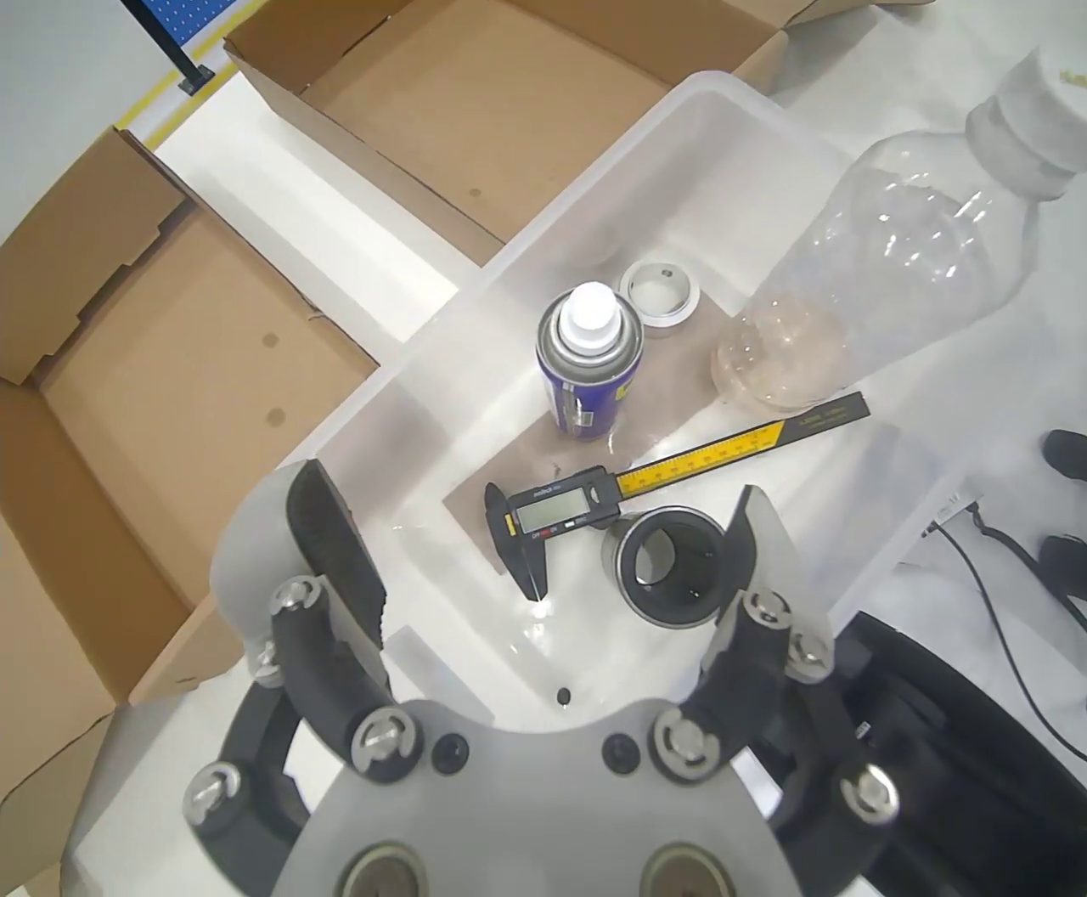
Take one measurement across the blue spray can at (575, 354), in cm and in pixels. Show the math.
True size ~ 4.2 cm
Opposite edges: (537, 338), (631, 379)
Size in pixels = sqrt((631 - 537)**2 + (379 - 338)**2) = 103 px
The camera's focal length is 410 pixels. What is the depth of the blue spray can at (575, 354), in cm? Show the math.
Distance = focal length * true size / size in pixels = 410 * 4.2 / 103 = 16.7 cm
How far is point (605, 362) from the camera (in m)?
0.16
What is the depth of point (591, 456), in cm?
25.1
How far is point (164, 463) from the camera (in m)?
0.28
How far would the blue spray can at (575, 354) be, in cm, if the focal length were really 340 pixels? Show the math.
Distance = focal length * true size / size in pixels = 340 * 4.2 / 103 = 13.9 cm
